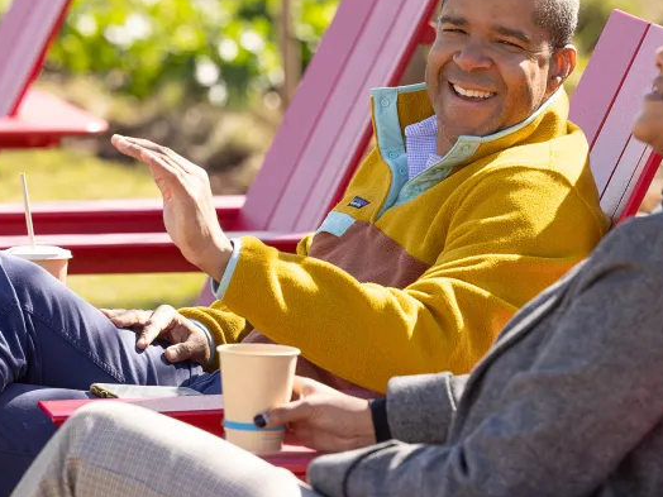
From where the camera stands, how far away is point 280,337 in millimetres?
5608

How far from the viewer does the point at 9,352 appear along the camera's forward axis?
567 centimetres

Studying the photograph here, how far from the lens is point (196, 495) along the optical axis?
4322 millimetres

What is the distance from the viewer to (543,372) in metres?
4.26

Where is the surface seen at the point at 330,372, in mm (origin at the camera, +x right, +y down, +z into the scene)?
(-1, 184, 5785)

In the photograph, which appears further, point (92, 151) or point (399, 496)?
point (92, 151)

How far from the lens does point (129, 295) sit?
13.7 metres

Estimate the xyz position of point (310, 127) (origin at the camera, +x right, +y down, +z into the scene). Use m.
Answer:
(-0.05, -0.27, 8.70)

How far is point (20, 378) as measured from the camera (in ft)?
19.1

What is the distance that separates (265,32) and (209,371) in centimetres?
1283

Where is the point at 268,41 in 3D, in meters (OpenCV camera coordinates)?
(-0.30, -1.01, 19.02)

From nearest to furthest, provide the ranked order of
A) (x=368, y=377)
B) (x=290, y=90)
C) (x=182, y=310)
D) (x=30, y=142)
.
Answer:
(x=368, y=377)
(x=182, y=310)
(x=30, y=142)
(x=290, y=90)

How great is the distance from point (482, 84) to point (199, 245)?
2.30 ft

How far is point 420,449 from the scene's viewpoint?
4.49 metres

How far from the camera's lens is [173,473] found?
4.37 m

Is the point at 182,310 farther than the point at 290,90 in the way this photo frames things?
No

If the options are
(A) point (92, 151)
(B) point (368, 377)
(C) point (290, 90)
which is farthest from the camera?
(A) point (92, 151)

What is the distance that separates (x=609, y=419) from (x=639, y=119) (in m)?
0.56

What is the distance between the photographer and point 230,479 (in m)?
4.33

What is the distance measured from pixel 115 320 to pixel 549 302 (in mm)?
1783

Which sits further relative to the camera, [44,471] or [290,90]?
[290,90]

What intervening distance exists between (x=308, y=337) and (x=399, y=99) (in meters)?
1.08

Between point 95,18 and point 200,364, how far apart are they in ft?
42.9
